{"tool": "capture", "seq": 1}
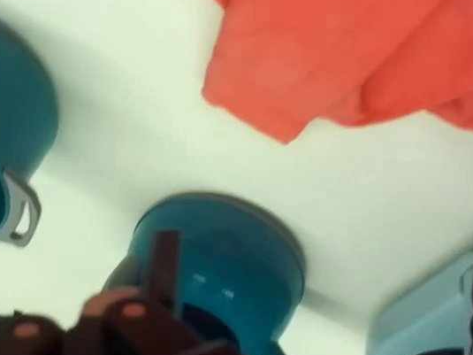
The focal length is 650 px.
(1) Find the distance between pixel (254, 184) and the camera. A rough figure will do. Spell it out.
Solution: forty-one centimetres
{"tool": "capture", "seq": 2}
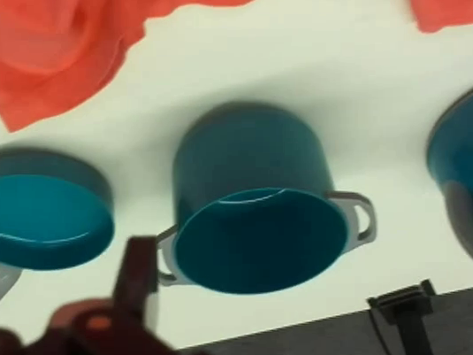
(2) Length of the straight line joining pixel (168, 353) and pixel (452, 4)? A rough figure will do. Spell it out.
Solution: thirty-two centimetres
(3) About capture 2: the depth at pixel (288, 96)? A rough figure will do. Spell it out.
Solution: forty-four centimetres
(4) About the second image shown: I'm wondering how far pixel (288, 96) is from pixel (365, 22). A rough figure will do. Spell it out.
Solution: seven centimetres
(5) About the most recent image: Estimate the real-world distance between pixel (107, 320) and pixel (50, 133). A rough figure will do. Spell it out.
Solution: thirty-four centimetres
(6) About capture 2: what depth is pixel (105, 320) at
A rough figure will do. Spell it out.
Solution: eleven centimetres
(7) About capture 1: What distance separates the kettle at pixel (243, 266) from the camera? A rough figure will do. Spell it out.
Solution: forty centimetres
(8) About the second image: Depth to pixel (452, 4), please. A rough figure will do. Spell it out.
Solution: thirty-seven centimetres
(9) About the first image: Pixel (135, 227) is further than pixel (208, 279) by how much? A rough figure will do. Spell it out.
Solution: six centimetres
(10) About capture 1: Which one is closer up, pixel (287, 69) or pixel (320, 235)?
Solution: pixel (287, 69)
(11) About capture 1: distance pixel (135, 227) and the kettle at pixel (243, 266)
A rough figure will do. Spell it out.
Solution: ten centimetres
